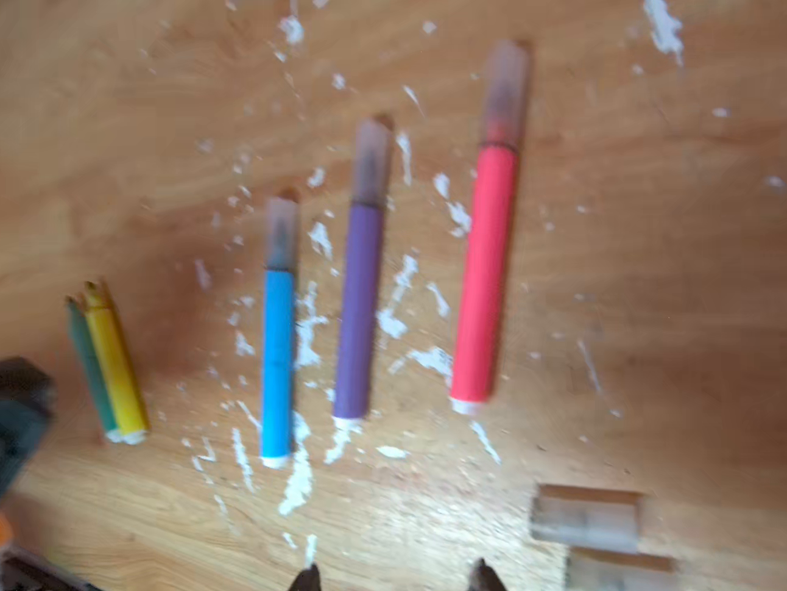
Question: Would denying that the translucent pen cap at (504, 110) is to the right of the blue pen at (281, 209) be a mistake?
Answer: yes

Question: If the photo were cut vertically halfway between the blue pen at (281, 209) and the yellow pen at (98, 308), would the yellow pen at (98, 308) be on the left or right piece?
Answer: left

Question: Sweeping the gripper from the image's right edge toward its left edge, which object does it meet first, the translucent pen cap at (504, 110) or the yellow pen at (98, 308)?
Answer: the translucent pen cap

